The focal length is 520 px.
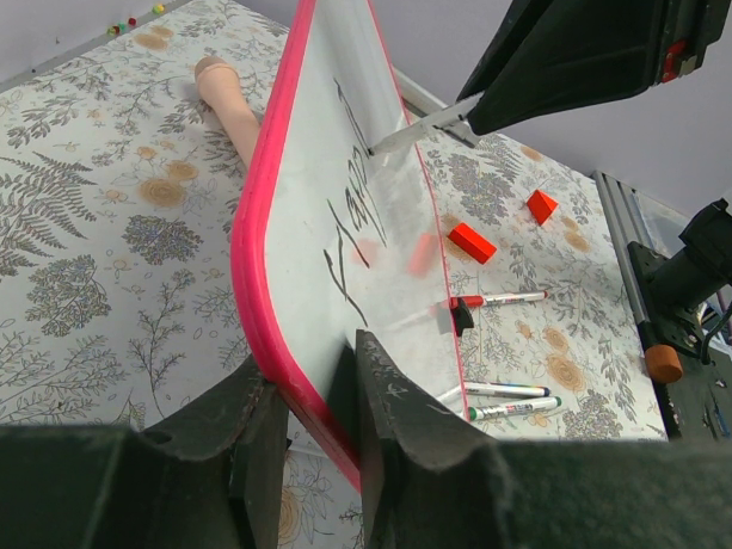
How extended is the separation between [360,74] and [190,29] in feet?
1.767

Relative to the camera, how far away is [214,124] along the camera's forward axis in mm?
553

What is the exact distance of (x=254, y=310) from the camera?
9.9 centimetres

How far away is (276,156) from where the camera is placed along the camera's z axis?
12.7 centimetres

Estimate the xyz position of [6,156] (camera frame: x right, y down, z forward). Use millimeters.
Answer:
(-298, -98, 401)

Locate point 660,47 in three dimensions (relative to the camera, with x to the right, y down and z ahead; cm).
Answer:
(12.5, -9.7, 22.8)

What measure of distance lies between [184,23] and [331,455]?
29.07 inches

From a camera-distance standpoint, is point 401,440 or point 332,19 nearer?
point 401,440

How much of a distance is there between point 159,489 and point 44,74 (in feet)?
1.935

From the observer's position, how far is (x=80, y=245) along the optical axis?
37.2 centimetres

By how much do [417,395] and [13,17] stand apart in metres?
0.578

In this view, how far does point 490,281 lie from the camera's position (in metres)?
0.560

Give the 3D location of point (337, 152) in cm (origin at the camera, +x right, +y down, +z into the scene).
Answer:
(-1.1, -4.5, 19.0)

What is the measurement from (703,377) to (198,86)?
641mm

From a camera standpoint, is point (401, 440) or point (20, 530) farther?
point (401, 440)

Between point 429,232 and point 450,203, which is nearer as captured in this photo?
point 429,232

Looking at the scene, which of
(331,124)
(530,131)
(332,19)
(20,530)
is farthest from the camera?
(530,131)

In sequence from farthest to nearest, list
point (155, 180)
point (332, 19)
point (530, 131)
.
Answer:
point (530, 131), point (155, 180), point (332, 19)

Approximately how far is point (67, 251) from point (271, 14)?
0.631 metres

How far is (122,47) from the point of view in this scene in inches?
23.18

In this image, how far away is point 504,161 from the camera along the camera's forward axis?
796 mm

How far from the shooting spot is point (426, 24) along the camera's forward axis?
31.75 inches

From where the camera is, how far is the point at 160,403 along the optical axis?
12.42 inches
